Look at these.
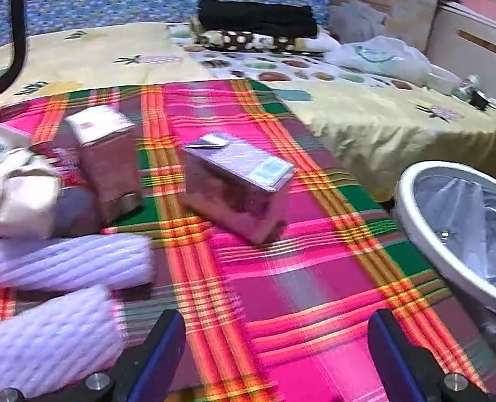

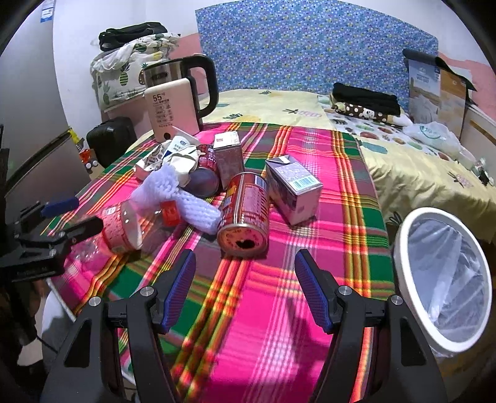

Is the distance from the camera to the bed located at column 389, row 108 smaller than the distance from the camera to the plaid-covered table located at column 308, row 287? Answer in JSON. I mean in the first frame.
{"answer": false}
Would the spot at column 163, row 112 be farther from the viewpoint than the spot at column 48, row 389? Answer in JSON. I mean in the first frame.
{"answer": true}
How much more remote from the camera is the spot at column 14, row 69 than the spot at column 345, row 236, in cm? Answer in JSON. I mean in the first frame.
{"answer_cm": 7.8}
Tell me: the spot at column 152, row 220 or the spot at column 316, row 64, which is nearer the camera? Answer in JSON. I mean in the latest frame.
{"answer": "spot at column 152, row 220"}
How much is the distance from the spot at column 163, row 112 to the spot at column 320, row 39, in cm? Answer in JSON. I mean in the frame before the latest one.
{"answer_cm": 94.3}
